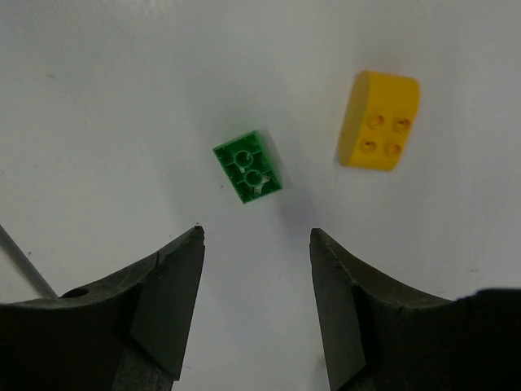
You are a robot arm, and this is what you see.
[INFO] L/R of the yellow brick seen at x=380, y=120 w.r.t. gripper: Right
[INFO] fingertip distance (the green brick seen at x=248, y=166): 8.1 cm
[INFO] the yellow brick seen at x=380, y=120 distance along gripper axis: 7.5 cm
